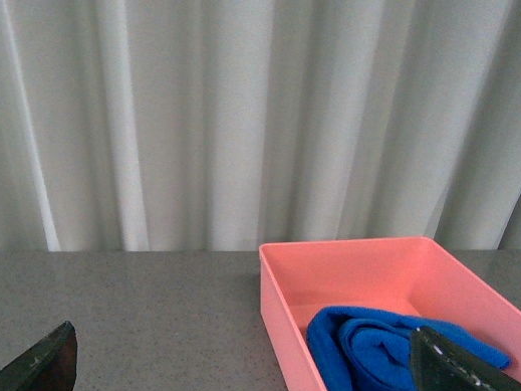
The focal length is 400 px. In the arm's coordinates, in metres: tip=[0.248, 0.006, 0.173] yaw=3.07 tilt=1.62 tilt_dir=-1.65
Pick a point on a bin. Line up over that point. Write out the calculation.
Bin: pixel (284, 332)
Where the gripper would land: below the picture
Error right in the picture ≈ 0.076 m
Error up in the picture ≈ 0.263 m
Picture right, in the arm's axes = (cos(yaw), sin(yaw)) = (cos(3.07), sin(3.07)) = (-0.997, 0.072)
Picture up, in the arm's axes = (-sin(yaw), cos(yaw)) = (-0.072, -0.997)
Move = error right × picture right + error up × picture up = 0.076 × (-0.997, 0.072) + 0.263 × (-0.072, -0.997) = (-0.095, -0.257) m
New position = tip + move = (0.248, 0.006) + (-0.095, -0.257) = (0.153, -0.251) m
Distance to move = √((-0.095)² + (-0.257)²) = 0.274 m
Lined up before the move (within 0.02 m)? 0.274 ≥ 0.02, so no
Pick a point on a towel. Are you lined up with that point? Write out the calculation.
Towel: pixel (383, 387)
Where the gripper would land: below the picture
Error right in the picture ≈ 0.164 m
Error up in the picture ≈ 0.202 m
Picture right, in the arm's axes = (cos(yaw), sin(yaw)) = (cos(3.07), sin(3.07)) = (-0.997, 0.072)
Picture up, in the arm's axes = (-sin(yaw), cos(yaw)) = (-0.072, -0.997)
Move = error right × picture right + error up × picture up = 0.164 × (-0.997, 0.072) + 0.202 × (-0.072, -0.997) = (-0.178, -0.190) m
New position = tip + move = (0.248, 0.006) + (-0.178, -0.190) = (0.070, -0.184) m
Distance to move = √((-0.178)² + (-0.190)²) = 0.260 m
Lined up (within 0.02 m)? 0.260 ≥ 0.02, so no
